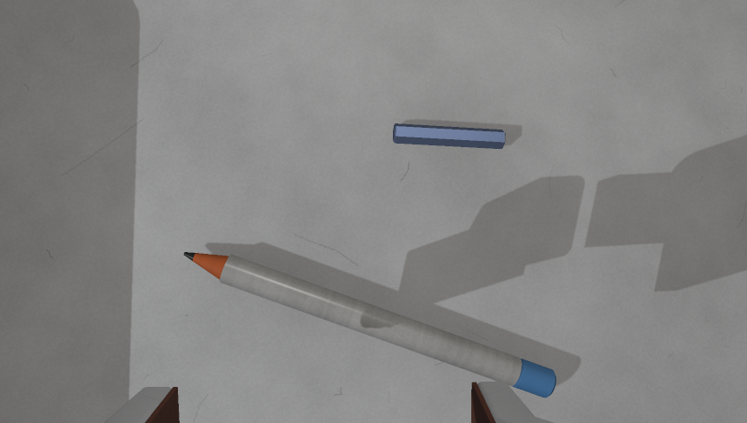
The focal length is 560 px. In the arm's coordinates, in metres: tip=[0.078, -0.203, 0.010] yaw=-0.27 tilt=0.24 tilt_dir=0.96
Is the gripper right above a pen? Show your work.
Pen: at (378, 322)
Where the gripper would land: (323, 375)
Gap right in the image: about 0.019 m
Gap up in the image: about 0.019 m
Image right, in the arm's axes = (cos(yaw), sin(yaw)) = (cos(-0.27), sin(-0.27)) = (0.964, -0.267)
Image up, in the arm's axes = (-sin(yaw), cos(yaw)) = (0.267, 0.964)
Move = gap right * image right + gap up * image up = 0.019 * (0.964, -0.267) + 0.019 * (0.267, 0.964) = (0.023, 0.013) m
Goal = tip + move = (0.078, -0.203) + (0.023, 0.013) = (0.101, -0.190) m
Distance to move = sqrt(0.023^2 + 0.013^2) = 0.026 m
Lined up (within 0.02 m)? 0.026 >= 0.02, so no
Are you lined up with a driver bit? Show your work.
Driver bit: at (448, 136)
Where the gripper would land: (323, 375)
Gap right in the image: about 0.045 m
Gap up in the image: about 0.084 m
Image right, in the arm's axes = (cos(yaw), sin(yaw)) = (cos(-0.27), sin(-0.27)) = (0.964, -0.267)
Image up, in the arm's axes = (-sin(yaw), cos(yaw)) = (0.267, 0.964)
Move = gap right * image right + gap up * image up = 0.045 * (0.964, -0.267) + 0.084 * (0.267, 0.964) = (0.066, 0.069) m
Goal = tip + move = (0.078, -0.203) + (0.066, 0.069) = (0.144, -0.134) m
Distance to move = sqrt(0.066^2 + 0.069^2) = 0.095 m
Lined up (within 0.02 m)? 0.095 >= 0.02, so no
